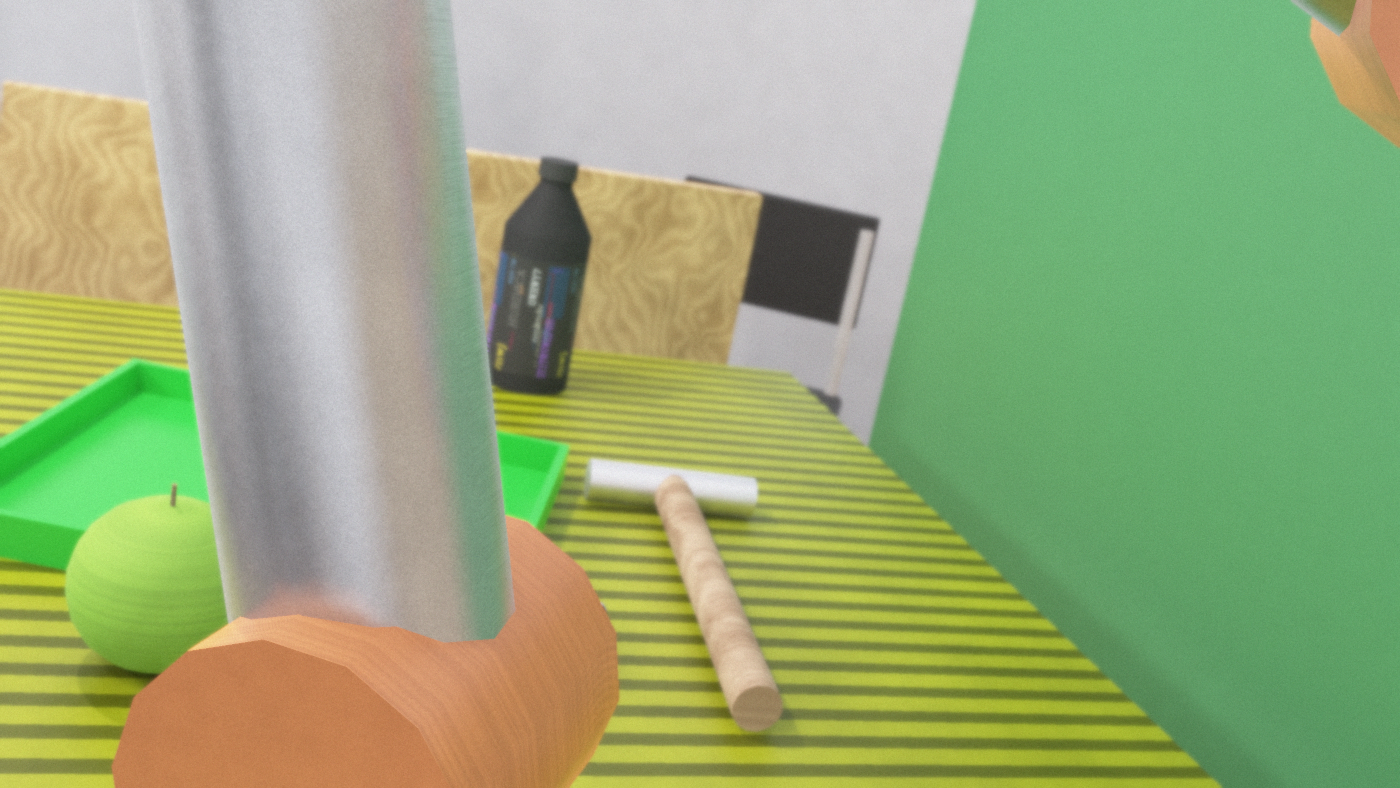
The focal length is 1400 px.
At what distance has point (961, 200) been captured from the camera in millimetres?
1227

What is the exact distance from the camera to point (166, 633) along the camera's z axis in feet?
1.92

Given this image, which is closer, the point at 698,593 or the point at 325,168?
the point at 325,168

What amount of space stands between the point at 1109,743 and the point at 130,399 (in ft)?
2.08

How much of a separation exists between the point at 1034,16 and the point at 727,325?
47.6cm

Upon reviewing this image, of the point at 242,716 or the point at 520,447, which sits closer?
the point at 242,716

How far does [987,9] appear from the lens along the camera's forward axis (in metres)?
1.22

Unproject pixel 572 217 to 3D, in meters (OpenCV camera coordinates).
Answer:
(-0.097, -0.134, 1.060)

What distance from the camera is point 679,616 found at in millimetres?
770

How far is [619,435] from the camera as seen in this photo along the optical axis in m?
1.04

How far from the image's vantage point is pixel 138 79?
4357mm

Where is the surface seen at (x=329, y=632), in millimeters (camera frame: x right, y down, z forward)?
(-82, 53, 310)

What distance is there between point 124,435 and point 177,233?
59.3 cm

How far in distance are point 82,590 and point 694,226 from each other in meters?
0.92

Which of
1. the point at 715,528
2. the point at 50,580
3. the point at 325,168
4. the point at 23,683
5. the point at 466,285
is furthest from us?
the point at 715,528

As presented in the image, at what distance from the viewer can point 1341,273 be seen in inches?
31.46

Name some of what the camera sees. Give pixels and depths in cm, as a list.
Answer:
- hammer [702, 569]: 77.7 cm

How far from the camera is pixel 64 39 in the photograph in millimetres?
4369
